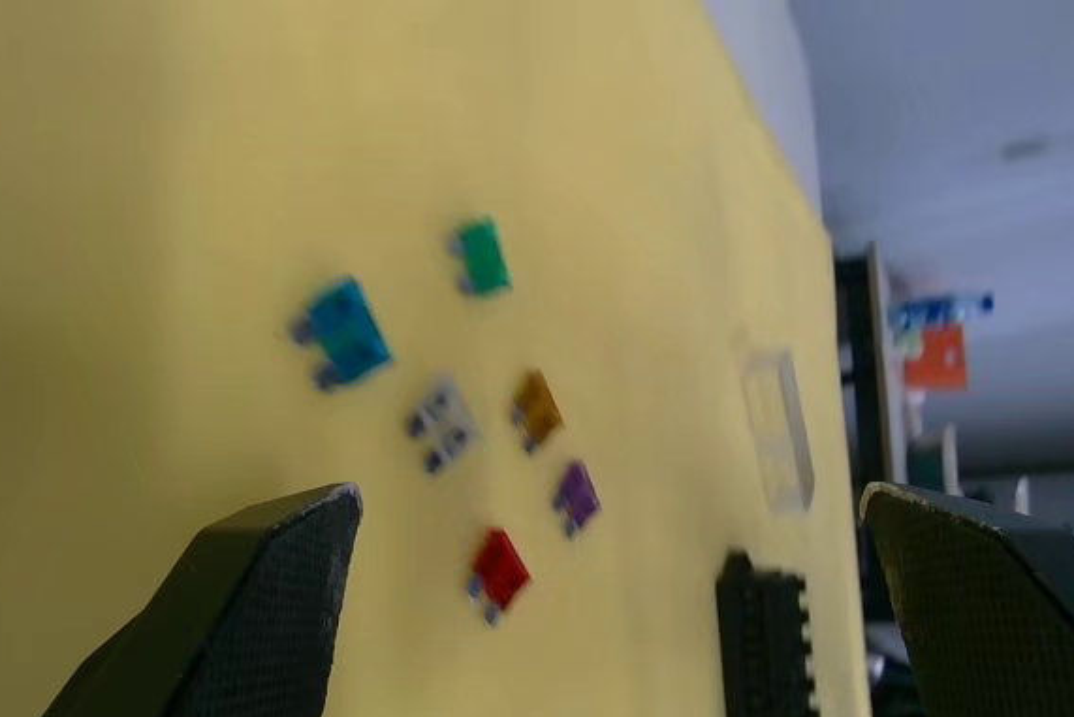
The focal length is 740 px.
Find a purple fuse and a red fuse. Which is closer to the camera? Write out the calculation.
Purple fuse: pixel (574, 497), depth ≈ 22.3 cm
Red fuse: pixel (499, 573), depth ≈ 18.4 cm
Comparison: 18.4 < 22.3
Closer to the camera: red fuse
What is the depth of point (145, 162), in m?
0.118
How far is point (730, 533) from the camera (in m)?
0.365
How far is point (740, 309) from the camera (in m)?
0.416
